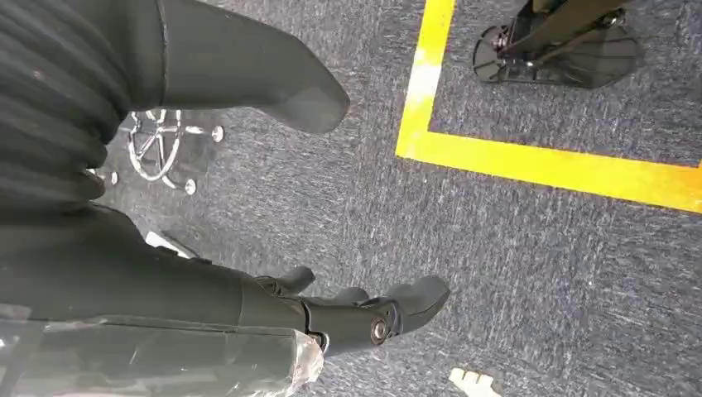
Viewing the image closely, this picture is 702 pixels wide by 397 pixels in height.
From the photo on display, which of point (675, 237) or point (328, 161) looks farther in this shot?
point (328, 161)

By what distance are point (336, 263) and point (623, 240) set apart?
0.52 meters

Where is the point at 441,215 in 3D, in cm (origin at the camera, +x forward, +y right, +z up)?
(66.1, 16.6, -2.7)

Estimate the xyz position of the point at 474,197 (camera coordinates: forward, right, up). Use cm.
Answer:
(62.9, 21.6, 0.7)

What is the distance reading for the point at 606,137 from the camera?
0.53 meters

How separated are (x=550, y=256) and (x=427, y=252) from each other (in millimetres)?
205

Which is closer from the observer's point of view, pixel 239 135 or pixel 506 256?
pixel 506 256

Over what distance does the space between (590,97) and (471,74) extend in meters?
0.19

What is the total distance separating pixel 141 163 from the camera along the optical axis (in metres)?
1.15

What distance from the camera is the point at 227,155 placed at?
969 mm

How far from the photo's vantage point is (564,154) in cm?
55.5

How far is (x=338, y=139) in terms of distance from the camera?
2.555 feet

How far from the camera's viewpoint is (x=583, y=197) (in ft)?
1.78

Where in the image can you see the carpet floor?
(539, 265)

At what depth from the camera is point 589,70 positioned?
0.53m

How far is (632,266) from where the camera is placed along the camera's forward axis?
513 millimetres

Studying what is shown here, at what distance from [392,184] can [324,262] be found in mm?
241
